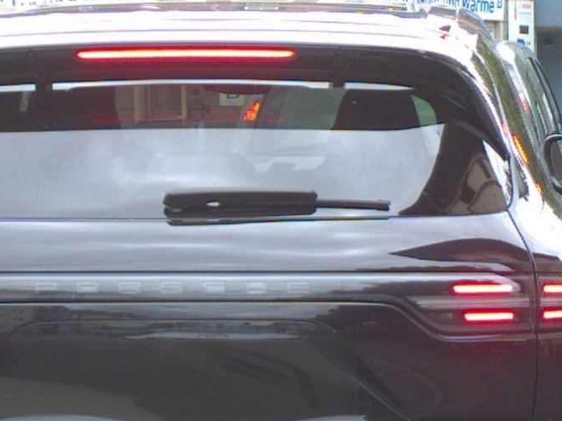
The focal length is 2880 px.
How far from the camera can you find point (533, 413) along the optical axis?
5.59 m

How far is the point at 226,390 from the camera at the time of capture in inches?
218

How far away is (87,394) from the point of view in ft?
18.4

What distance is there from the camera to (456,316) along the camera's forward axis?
5.60 m

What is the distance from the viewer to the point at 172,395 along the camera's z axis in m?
5.65

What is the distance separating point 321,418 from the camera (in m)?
5.58

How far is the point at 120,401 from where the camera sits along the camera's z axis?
5.54 metres

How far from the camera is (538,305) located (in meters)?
5.66

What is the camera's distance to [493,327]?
5.64m
